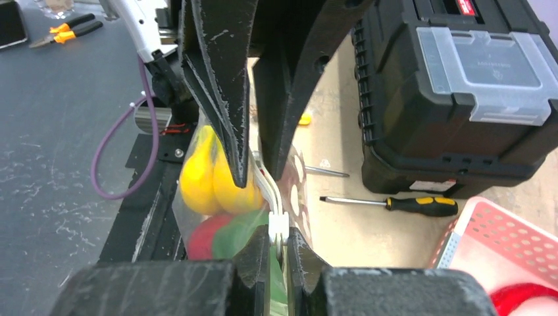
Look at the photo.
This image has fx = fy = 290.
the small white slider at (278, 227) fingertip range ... 1 cm
